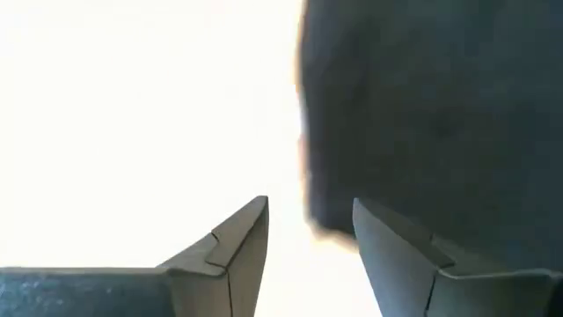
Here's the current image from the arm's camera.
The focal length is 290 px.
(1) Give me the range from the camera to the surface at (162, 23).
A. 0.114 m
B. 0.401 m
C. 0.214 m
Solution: C.
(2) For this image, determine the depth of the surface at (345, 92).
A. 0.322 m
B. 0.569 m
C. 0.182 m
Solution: C.
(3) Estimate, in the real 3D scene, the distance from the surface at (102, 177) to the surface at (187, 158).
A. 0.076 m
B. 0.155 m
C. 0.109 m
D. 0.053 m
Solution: A.
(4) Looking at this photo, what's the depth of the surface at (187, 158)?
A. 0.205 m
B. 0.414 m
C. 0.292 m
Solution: A.
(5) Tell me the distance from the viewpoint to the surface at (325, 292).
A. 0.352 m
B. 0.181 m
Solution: B.
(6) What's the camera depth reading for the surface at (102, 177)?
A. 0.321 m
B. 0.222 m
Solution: B.
